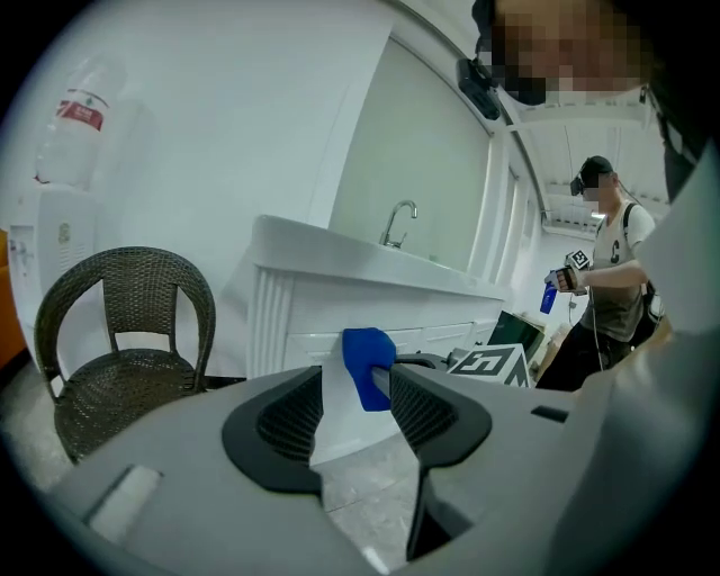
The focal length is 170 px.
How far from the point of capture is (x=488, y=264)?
153.5 cm

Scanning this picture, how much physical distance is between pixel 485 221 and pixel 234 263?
211.4 centimetres

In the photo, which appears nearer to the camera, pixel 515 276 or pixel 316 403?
pixel 316 403

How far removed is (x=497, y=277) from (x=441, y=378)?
281.7 centimetres

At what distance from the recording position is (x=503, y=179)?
1.339 meters

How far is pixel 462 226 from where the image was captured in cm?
139.3

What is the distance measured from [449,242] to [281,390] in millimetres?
1579

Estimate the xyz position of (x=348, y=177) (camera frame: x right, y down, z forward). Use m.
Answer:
(-0.055, -0.564, 0.803)

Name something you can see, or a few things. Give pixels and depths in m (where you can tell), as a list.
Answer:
- cloth [367,361]: 0.241 m
- cabinet [305,309]: 0.222 m
- blue spray bottle [546,295]

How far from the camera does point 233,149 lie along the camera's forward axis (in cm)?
43.2

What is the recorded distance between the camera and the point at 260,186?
0.521 meters

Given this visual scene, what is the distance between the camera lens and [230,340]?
61.5cm

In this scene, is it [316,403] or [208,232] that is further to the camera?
[208,232]

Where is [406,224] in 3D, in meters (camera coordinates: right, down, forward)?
(0.320, -0.401, 1.075)

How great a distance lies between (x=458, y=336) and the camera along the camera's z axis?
0.501 m

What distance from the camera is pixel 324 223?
67.0cm

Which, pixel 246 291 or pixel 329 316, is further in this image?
pixel 246 291

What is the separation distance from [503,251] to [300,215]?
2729mm
